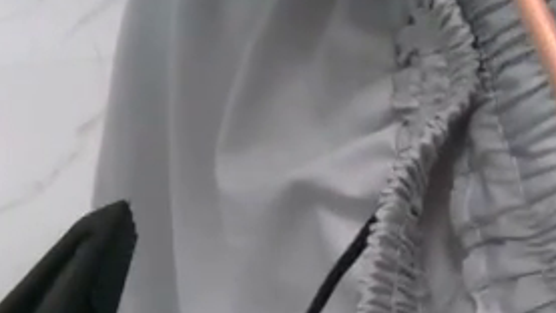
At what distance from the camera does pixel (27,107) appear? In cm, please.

approx. 156cm

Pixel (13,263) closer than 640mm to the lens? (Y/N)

N

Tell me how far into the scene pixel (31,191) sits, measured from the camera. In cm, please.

approx. 142cm

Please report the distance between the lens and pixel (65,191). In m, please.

approx. 1.43m

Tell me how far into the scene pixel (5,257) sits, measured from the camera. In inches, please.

approx. 51in

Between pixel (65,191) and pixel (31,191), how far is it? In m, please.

approx. 0.07m

